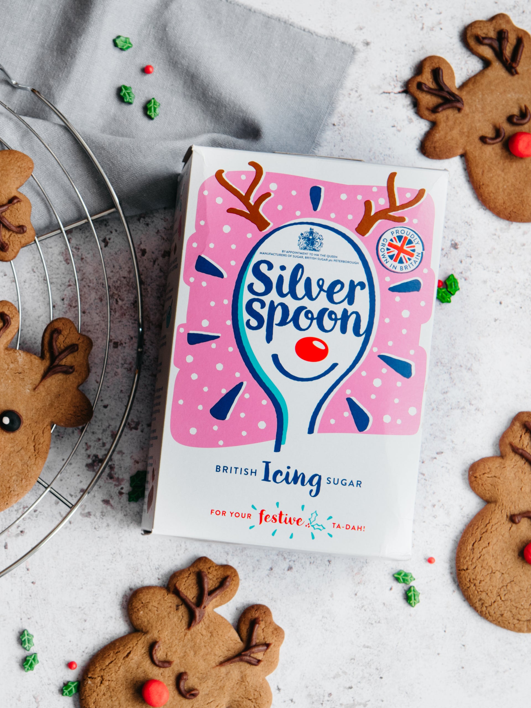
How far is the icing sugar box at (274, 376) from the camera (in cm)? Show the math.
Edge pixels: (313, 156), (274, 547)
Real size ≈ 16.9 cm
Apparent size = √((313 - 274)² + (547 - 156)²) = 393 px
Focal length ≈ 1570 px
Depth = focal length × real size / apparent size = 1570 × 16.9 / 393 = 67.5 cm
